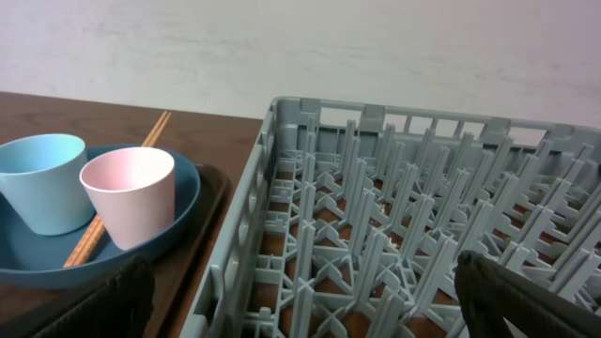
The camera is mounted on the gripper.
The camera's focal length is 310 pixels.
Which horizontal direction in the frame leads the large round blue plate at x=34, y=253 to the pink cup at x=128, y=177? right
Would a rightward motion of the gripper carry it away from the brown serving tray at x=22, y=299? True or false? true
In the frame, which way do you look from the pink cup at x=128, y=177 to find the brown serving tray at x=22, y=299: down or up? down
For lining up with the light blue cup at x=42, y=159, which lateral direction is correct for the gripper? left
